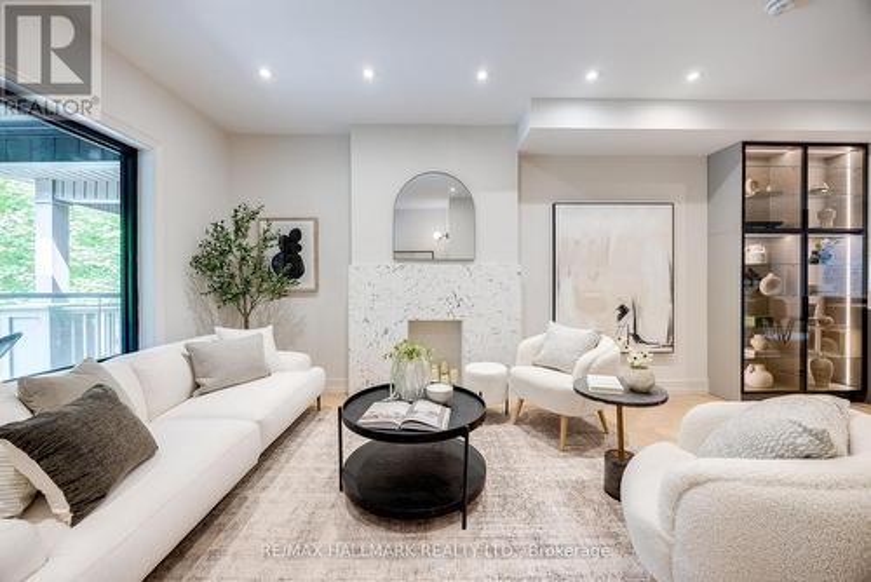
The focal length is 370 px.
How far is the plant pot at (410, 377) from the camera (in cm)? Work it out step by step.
Endpoints: (410, 359), (410, 401)
Physical span ≈ 26.7 cm
Span in the image = 401 - 359 = 42 px
Distance from the camera = focal length × physical span / span in the image = 370 × 26.7 / 42 = 235.2 cm
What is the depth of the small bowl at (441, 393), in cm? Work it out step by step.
Endpoints: (425, 392), (453, 392)
Physical span ≈ 17.0 cm
Span in the image = 453 - 425 = 28 px
Distance from the camera = focal length × physical span / span in the image = 370 × 17.0 / 28 = 224.6 cm
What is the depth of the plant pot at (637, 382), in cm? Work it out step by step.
Endpoints: (622, 380), (655, 380)
Physical span ≈ 19.3 cm
Span in the image = 655 - 622 = 33 px
Distance from the camera = focal length × physical span / span in the image = 370 × 19.3 / 33 = 216.4 cm
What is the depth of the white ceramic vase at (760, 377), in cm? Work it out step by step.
Endpoints: (743, 378), (774, 378)
Physical span ≈ 30.9 cm
Span in the image = 774 - 743 = 31 px
Distance from the camera = focal length × physical span / span in the image = 370 × 30.9 / 31 = 368.8 cm
